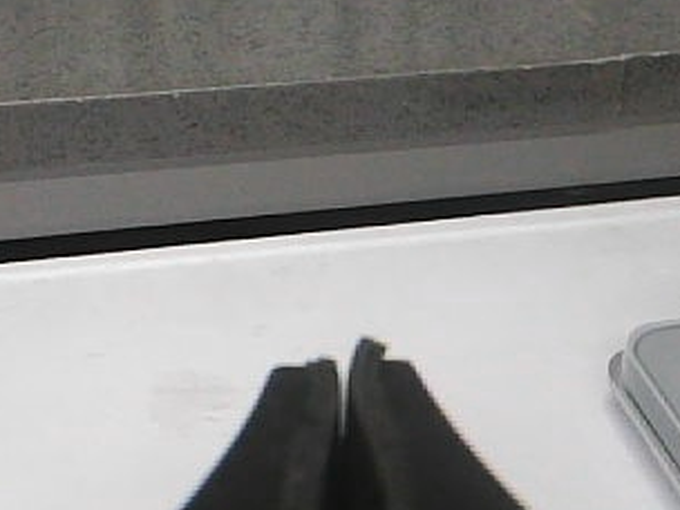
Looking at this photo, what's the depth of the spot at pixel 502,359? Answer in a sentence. From the lens, the spot at pixel 502,359 is about 0.531 meters away.
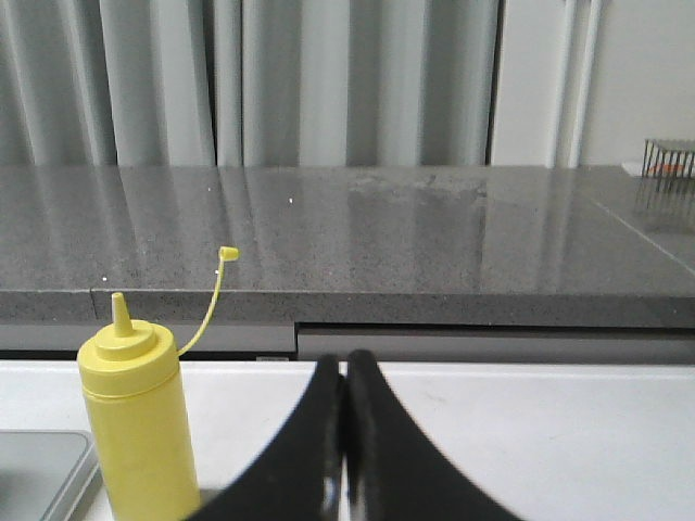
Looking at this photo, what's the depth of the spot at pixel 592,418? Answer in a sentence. From the lens, the spot at pixel 592,418 is about 0.530 meters away.
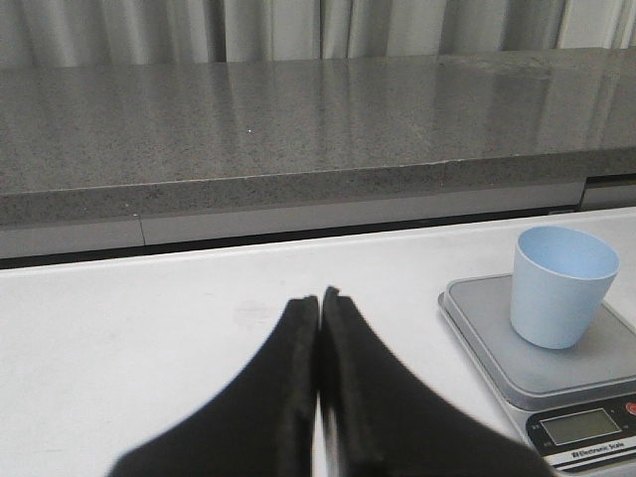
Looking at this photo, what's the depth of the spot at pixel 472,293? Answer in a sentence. From the lens, the spot at pixel 472,293 is about 0.470 meters away.
